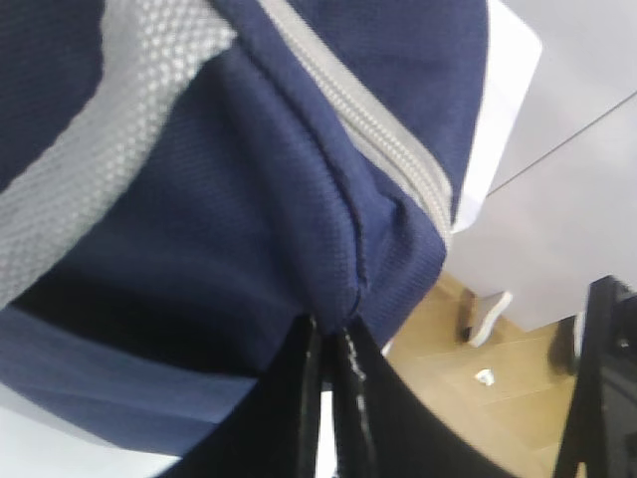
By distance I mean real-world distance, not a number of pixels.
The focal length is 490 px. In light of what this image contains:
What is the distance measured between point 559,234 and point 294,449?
1328 millimetres

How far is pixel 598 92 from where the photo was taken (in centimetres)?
90.8

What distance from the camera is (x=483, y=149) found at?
0.50 metres

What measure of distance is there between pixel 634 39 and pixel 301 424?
3.184 ft

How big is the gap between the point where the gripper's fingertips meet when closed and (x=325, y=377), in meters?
0.01

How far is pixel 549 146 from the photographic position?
1.03 metres

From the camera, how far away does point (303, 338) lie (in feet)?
0.34

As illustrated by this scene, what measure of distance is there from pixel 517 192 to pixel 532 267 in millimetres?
303

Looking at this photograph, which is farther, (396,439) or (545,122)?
(545,122)

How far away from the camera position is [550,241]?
4.181ft

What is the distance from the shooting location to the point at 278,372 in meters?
0.09

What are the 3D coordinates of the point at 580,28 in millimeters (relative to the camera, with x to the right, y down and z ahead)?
(440, -326, 829)

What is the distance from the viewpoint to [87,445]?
216mm

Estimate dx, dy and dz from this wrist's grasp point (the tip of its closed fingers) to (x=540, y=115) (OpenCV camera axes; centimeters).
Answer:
(44.0, -25.0, 86.3)

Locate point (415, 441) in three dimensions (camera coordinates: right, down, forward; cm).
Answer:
(1.4, 3.1, 6.9)

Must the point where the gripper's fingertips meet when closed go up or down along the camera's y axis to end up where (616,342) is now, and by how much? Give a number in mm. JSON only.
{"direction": "down", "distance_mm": 58}

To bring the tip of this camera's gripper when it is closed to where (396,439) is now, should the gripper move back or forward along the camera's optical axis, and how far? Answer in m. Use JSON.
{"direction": "back", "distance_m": 0.050}

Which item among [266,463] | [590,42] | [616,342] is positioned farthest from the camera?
[590,42]

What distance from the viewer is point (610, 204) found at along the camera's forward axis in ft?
3.68

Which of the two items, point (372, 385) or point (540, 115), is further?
point (540, 115)

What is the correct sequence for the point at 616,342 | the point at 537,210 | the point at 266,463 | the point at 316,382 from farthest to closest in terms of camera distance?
the point at 537,210, the point at 616,342, the point at 316,382, the point at 266,463

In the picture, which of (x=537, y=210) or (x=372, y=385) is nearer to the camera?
(x=372, y=385)

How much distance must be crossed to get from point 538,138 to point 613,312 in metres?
0.71

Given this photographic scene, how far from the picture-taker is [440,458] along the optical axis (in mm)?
65

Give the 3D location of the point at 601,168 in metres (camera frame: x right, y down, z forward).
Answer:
(0.603, -0.115, 1.053)

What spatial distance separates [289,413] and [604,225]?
1294 millimetres

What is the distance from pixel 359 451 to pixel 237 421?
19 mm
